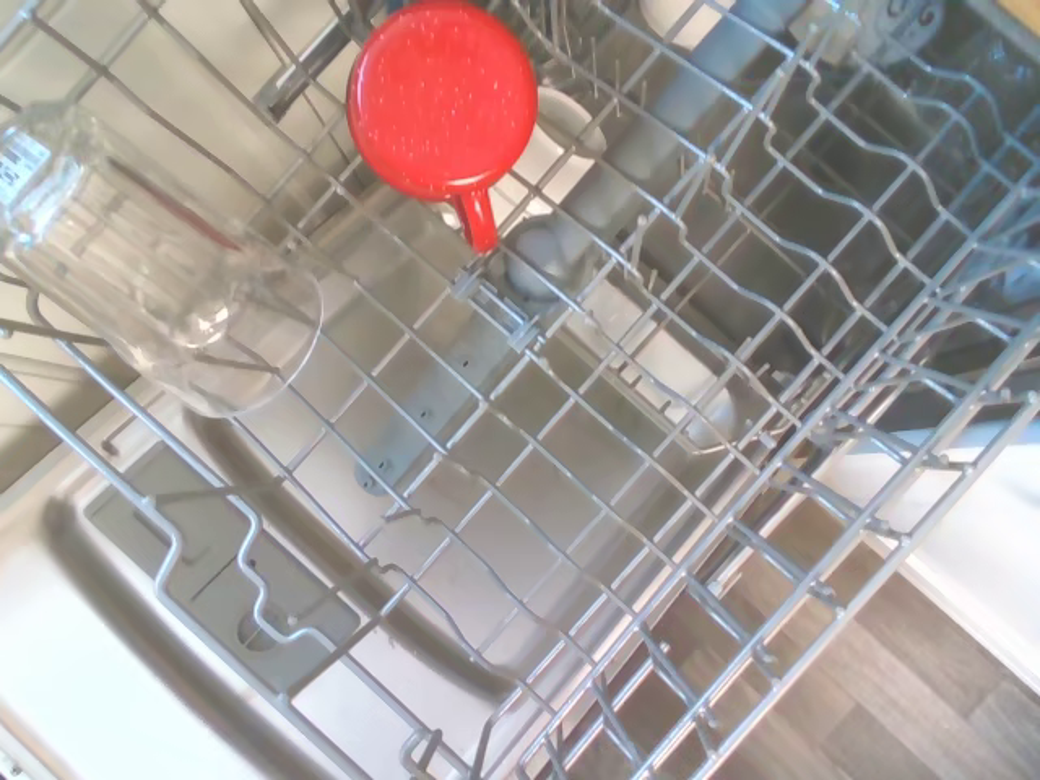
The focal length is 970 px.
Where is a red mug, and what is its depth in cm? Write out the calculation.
Location: (442, 90)
Edge pixels: (348, 87), (525, 143)
Size in pixels = √((525 − 348)² + (143 − 87)²) = 186 px
True size ≈ 7.8 cm
Depth = focal length × true size ÷ size in pixels = 970 × 7.8 ÷ 186 = 40.7 cm
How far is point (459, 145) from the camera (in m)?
0.419
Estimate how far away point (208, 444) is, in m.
0.736
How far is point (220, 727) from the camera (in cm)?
68.7
